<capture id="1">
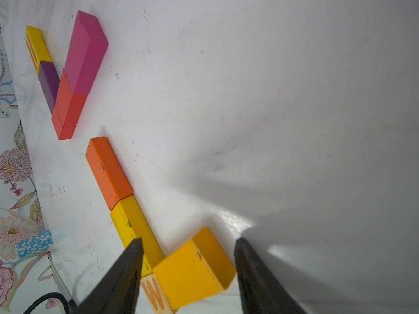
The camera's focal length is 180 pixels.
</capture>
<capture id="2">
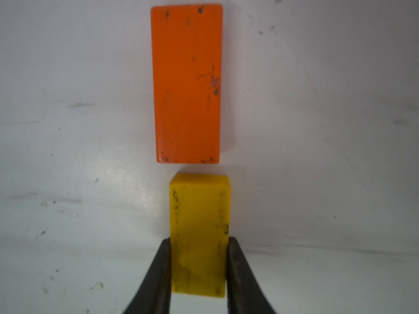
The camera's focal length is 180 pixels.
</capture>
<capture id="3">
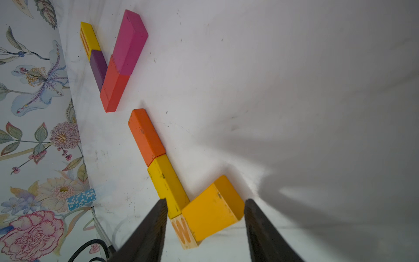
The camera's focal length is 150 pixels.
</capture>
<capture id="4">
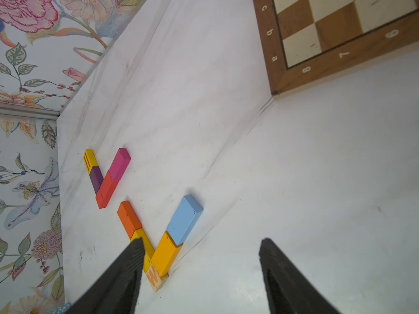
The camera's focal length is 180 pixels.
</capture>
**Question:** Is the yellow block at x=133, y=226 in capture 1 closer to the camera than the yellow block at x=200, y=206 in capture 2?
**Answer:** no

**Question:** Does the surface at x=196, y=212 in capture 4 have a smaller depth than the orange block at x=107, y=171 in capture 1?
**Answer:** no

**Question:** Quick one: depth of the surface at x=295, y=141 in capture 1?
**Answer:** around 3.0 in

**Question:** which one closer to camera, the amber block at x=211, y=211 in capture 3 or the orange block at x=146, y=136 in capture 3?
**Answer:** the amber block

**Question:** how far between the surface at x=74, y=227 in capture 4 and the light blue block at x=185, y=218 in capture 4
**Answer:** around 19.0 in

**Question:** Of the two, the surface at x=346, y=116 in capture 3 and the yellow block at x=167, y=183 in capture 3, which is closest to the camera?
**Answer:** the surface at x=346, y=116 in capture 3

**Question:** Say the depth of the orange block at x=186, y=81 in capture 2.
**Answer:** around 2.8 in

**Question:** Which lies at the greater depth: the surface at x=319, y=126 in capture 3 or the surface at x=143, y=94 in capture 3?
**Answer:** the surface at x=143, y=94 in capture 3

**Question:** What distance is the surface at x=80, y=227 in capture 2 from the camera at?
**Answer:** around 4.0 in

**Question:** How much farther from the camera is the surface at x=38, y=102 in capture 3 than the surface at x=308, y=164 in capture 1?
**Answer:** 14.9 in

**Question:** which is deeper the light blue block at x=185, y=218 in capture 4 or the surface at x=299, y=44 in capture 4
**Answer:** the light blue block at x=185, y=218 in capture 4

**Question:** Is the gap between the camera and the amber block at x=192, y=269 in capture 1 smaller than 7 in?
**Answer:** yes

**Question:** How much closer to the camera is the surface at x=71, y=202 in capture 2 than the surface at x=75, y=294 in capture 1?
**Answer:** 11.1 in

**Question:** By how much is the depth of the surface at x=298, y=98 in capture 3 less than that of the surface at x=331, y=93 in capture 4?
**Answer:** 3.1 in

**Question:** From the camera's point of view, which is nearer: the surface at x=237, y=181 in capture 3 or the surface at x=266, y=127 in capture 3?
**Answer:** the surface at x=266, y=127 in capture 3

